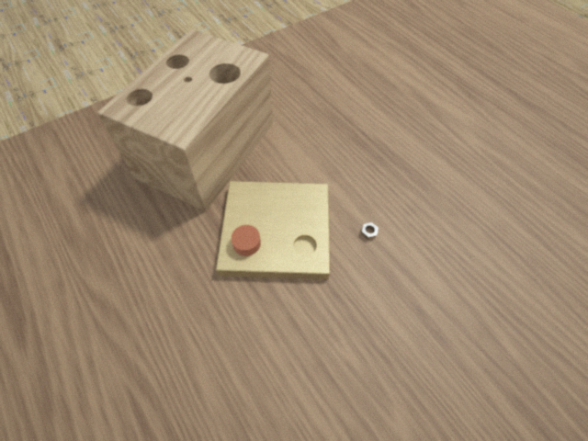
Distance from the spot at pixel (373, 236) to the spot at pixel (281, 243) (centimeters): 6
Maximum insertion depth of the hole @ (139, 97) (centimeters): 1
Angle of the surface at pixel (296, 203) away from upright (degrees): 90
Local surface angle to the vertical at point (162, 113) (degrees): 90
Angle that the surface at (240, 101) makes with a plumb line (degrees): 0
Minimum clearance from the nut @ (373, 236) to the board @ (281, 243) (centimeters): 2
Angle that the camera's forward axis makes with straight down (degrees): 32
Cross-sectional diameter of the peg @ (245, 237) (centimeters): 2
